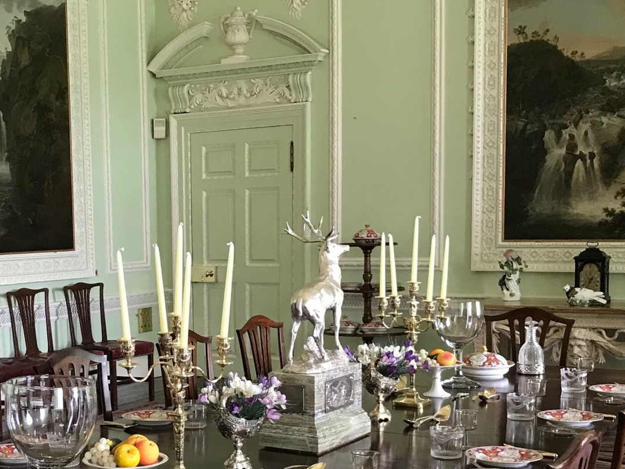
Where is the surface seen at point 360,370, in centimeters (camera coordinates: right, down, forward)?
(17, 47, 379)

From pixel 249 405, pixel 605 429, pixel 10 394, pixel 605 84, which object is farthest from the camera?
pixel 605 84

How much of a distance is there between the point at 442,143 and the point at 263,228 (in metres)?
1.67

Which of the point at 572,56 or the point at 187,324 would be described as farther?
the point at 572,56

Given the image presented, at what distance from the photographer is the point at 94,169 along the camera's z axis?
8756 mm

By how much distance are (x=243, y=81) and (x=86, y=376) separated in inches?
250

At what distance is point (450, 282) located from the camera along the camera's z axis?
840 centimetres

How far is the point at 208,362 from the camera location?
3454mm

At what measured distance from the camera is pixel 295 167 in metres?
8.98

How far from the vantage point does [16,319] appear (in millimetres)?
7826

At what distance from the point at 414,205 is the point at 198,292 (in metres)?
2.10

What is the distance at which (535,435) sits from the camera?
365cm

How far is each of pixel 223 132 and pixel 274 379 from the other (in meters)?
6.30

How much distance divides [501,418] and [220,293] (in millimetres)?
5512

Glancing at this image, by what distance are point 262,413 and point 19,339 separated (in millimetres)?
5318

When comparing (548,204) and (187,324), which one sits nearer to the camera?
(187,324)

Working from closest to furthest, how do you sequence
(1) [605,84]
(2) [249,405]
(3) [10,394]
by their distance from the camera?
1. (3) [10,394]
2. (2) [249,405]
3. (1) [605,84]

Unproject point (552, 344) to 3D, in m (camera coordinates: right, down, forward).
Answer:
(1.60, 0.75, 7.54)

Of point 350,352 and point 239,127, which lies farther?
point 239,127

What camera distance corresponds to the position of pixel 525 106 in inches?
324

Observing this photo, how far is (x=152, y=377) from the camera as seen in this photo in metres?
9.02

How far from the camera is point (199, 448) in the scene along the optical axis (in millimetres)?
3454

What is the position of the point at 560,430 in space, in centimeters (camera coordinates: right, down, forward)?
(83, 66, 375)
